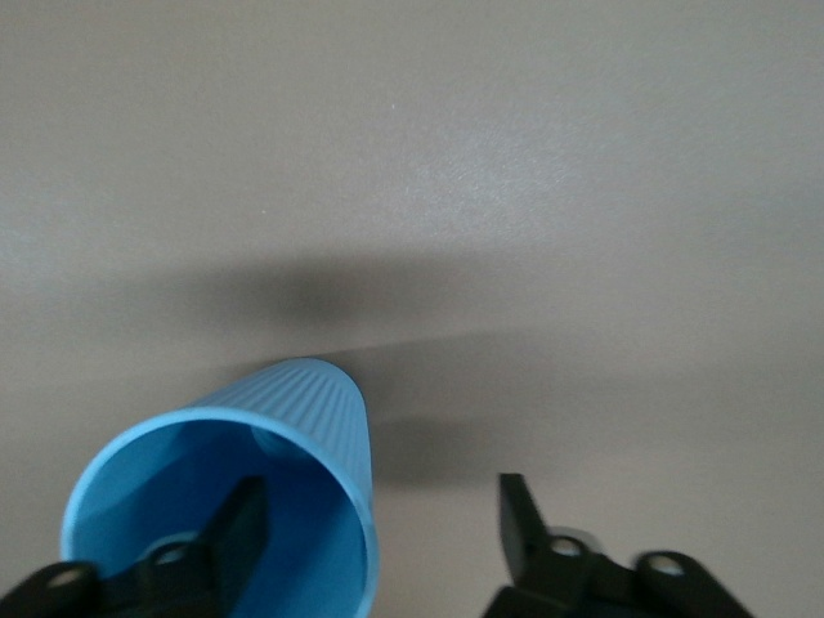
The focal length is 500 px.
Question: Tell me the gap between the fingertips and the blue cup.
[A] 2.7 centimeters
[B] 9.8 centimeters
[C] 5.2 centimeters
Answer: C

